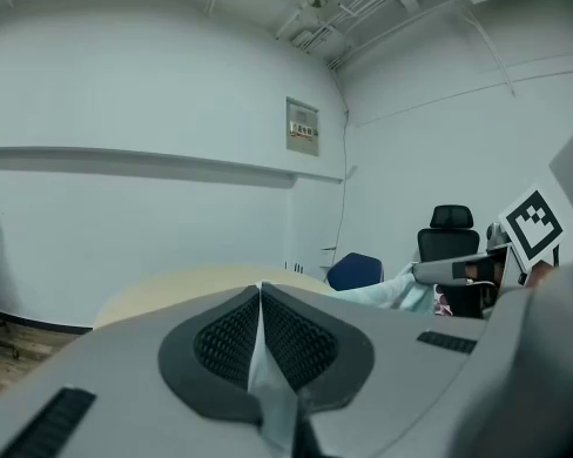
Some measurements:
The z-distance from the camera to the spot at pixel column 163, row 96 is 80cm.
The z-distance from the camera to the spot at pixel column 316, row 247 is 190cm.
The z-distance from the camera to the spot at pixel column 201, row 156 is 104cm.
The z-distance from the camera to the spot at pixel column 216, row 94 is 101cm.
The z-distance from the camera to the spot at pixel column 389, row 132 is 154cm.
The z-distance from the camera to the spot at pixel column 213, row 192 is 128cm.
